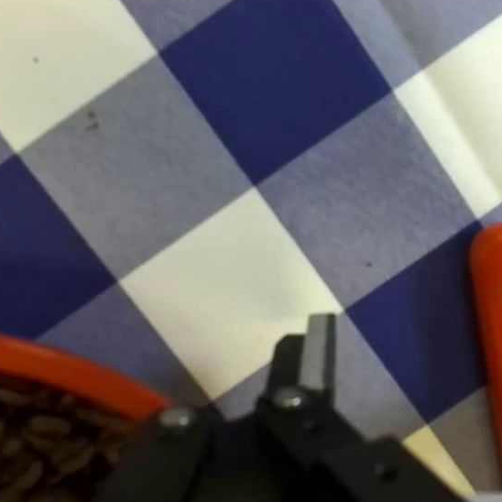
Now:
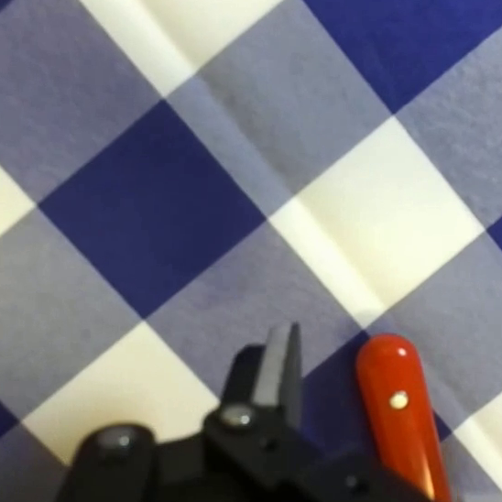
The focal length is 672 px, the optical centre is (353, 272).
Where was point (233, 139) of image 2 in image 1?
[366, 3]
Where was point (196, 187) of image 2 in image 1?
[323, 50]
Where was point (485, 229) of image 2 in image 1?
out of view
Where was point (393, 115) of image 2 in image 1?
out of view
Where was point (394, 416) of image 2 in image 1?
out of view
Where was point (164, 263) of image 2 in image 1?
[282, 128]
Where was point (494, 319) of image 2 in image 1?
out of view
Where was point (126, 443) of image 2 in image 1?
on the gripper
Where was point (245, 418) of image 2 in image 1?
on the gripper
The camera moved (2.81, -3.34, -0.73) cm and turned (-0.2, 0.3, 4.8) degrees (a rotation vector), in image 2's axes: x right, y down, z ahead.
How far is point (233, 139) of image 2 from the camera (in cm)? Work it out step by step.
Match in image 1: (366, 3)
Lens distortion: small
With the camera's turn undone = (366, 3) rotated by (0.2, -0.3, -4.8) degrees = (340, 0)
Parallax in y = 0 - 139 = -139 px
Pixels from centre = 0 - 272 = -272 px
Depth = (focal length × move down - pixels from centre × move ahead) / parallax = (672 × (-3.34) - (-272) × (-0.73)) / (-139) = (-2244.48 - 198.56) / (-139) = -2443.04 / (-139) = 17.6 cm
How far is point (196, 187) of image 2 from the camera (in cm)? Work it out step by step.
Match in image 1: (323, 50)
Lens distortion: small
With the camera's turn undone = (323, 50) rotated by (0.2, -0.3, -4.8) degrees = (301, 51)
Parallax in y = 51 - 187 = -136 px
Pixels from centre = 51 - 272 = -221 px
Depth = (focal length × move down - pixels from centre × move ahead) / parallax = (672 × (-3.34) - (-221) × (-0.73)) / (-136) = (-2244.48 - 161.33) / (-136) = -2405.81 / (-136) = 17.7 cm
